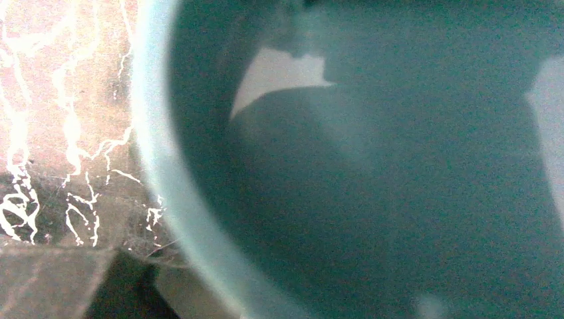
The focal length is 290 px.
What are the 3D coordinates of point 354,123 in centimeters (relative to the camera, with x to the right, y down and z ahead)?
(3.1, -1.7, 12.7)

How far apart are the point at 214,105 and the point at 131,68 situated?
4.7cm

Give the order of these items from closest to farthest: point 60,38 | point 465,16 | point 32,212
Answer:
point 465,16
point 60,38
point 32,212

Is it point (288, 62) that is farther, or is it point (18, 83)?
point (18, 83)

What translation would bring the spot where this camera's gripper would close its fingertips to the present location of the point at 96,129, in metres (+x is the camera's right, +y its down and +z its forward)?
(-0.099, -0.037, 0.005)

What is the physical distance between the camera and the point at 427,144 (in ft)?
0.41

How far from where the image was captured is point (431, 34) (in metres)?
0.12

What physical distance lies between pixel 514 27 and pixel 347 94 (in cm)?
6.8

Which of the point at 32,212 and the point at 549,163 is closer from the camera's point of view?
the point at 549,163

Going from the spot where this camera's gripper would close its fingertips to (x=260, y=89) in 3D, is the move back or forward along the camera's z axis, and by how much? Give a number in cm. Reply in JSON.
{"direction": "back", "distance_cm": 2.2}

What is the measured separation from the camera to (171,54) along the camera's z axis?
13.1 centimetres

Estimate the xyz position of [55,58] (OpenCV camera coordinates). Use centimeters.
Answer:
(-11.5, -5.2, 14.4)

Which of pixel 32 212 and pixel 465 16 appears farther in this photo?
pixel 32 212

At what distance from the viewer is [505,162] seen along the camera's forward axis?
0.404ft

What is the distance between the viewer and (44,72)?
5.80 inches

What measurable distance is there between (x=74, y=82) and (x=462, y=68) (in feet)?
0.60

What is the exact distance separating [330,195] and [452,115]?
0.206 ft

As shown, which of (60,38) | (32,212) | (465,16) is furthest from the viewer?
(32,212)

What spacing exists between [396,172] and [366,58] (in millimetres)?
52

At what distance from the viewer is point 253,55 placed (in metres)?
0.12

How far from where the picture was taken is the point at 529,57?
0.371ft

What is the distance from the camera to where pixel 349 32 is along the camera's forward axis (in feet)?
0.39

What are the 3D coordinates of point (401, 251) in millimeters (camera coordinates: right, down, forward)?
(54, 41, 132)

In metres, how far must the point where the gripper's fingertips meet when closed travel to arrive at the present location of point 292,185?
0.02

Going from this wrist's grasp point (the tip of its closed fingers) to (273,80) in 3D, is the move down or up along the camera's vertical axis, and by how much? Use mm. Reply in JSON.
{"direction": "up", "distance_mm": 55}

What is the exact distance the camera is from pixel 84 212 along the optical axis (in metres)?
0.17

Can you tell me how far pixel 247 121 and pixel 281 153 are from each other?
0.02 meters
